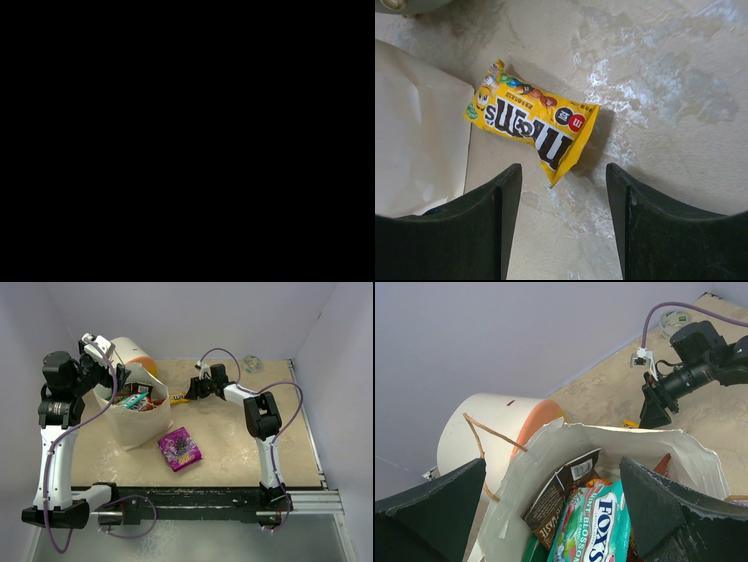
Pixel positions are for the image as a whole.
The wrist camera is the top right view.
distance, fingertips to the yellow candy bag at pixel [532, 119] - 0.040 meters
